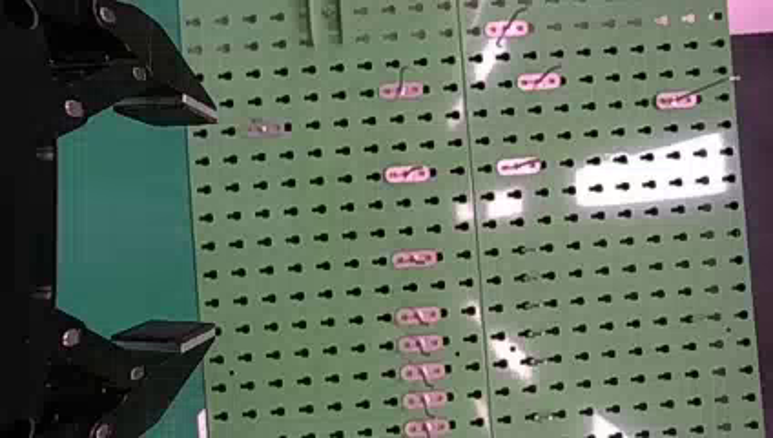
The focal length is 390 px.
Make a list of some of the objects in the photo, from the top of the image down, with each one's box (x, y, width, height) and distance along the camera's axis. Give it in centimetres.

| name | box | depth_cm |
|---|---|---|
| green metal pegboard | [182, 0, 580, 438] | 78.7 |
| pink pegboard hook | [485, 20, 47, 18] | 80.6 |
| pink pegboard hook | [518, 71, 45, 20] | 80.4 |
| pink pegboard hook | [379, 82, 46, 18] | 79.7 |
| pink pegboard hook | [656, 91, 44, 19] | 80.4 |
| pink pegboard hook | [246, 119, 42, 20] | 79.1 |
| pink pegboard hook | [498, 157, 43, 18] | 79.4 |
| pink pegboard hook | [385, 164, 49, 20] | 78.7 |
| pink pegboard hook | [392, 250, 49, 20] | 77.8 |
| pink pegboard hook | [396, 307, 45, 20] | 77.5 |
| pink pegboard hook | [397, 336, 48, 20] | 77.5 |
| pink pegboard hook | [401, 363, 46, 24] | 77.6 |
| pink pegboard hook | [403, 391, 45, 21] | 77.5 |

